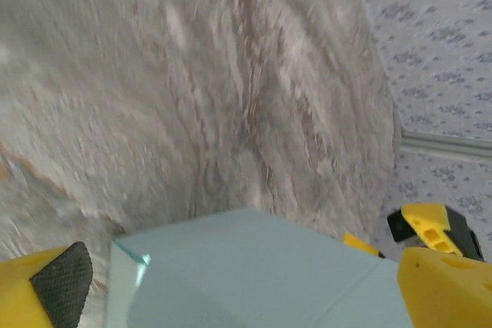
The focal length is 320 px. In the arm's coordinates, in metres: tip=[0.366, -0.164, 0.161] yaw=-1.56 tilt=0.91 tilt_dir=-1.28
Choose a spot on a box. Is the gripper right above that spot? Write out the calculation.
Box: at (257, 282)
Where the gripper would land: (46, 169)
Offset right in the picture ≈ 0.070 m
Offset up in the picture ≈ -0.067 m
Picture right, in the arm's axes = (cos(yaw), sin(yaw)) = (cos(-1.56), sin(-1.56)) = (0.011, -1.000)
Picture up, in the arm's axes = (-sin(yaw), cos(yaw)) = (1.000, 0.011)
Move = offset right · picture right + offset up · picture up = 0.070 · (0.011, -1.000) + (-0.067) · (1.000, 0.011) = (-0.066, -0.071) m
Goal = tip + move = (0.366, -0.164) + (-0.066, -0.071) = (0.300, -0.235) m
Length of the move = √((-0.066)² + (-0.071)²) = 0.097 m
Lined up (within 0.02 m)? 0.097 ≥ 0.02, so no
